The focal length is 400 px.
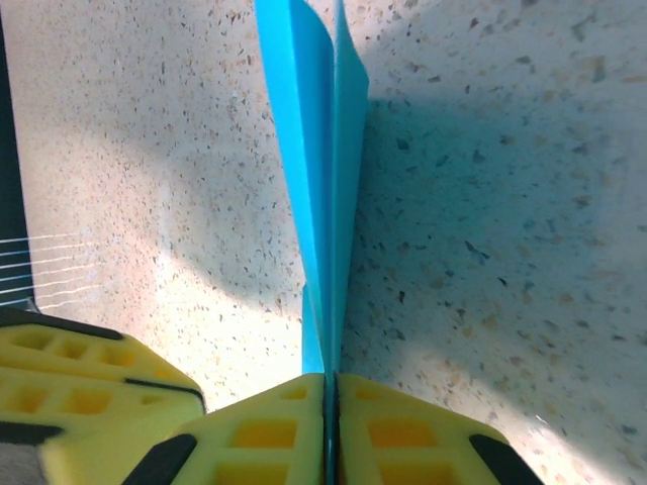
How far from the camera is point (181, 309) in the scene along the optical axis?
0.217 m

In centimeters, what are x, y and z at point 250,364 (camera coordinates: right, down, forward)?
(-3.3, 5.2, 17.5)

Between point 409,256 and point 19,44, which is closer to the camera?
point 409,256

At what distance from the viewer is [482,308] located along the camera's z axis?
0.319ft

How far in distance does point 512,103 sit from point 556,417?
0.233ft

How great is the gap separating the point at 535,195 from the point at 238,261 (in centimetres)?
12.0

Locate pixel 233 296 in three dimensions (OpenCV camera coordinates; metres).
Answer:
(-0.041, 0.022, 0.177)

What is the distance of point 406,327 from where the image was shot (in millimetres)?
114

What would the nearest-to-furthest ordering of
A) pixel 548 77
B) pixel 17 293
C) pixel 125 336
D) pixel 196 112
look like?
pixel 548 77, pixel 125 336, pixel 196 112, pixel 17 293

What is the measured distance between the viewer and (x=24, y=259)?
53.9cm

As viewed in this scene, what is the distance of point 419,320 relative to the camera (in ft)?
0.363

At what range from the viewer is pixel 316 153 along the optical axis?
8.1cm

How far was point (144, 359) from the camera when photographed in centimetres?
12.1

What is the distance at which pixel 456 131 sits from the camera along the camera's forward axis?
9.5cm

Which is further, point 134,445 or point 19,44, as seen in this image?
point 19,44

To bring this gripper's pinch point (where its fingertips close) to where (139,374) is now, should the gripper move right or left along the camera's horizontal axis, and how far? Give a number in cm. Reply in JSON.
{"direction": "left", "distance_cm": 5.5}

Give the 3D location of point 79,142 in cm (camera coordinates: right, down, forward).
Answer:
(-19.0, -8.0, 30.3)

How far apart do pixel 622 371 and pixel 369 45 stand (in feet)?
0.323

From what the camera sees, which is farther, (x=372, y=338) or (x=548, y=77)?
(x=372, y=338)

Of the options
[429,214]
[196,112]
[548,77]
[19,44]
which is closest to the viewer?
[548,77]

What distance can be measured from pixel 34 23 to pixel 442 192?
1.353ft

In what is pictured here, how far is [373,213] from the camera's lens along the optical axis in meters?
0.116

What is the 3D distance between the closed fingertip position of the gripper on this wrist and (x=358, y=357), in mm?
37

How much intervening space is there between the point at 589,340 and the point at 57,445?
112 millimetres

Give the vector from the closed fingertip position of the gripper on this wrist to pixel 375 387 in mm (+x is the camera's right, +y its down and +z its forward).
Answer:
(9, -6, -13)

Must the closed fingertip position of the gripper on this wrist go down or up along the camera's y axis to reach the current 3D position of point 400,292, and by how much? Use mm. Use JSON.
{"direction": "up", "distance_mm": 21}

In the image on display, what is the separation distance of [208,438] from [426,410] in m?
0.037
